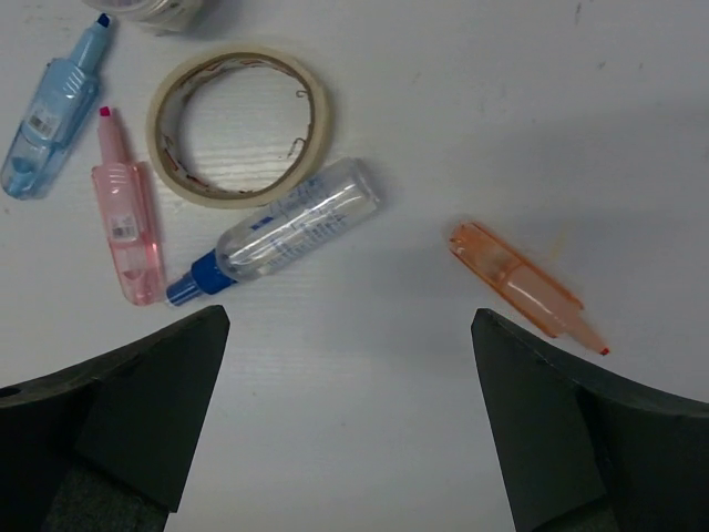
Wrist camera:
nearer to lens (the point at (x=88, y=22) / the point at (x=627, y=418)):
the point at (x=627, y=418)
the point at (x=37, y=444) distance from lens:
6.5 cm
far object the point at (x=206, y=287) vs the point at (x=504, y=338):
the point at (x=206, y=287)
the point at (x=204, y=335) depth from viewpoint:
13.0 cm
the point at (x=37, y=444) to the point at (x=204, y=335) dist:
6.6 cm
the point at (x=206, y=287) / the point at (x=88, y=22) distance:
16.0 cm
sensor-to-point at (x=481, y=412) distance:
26.7 cm
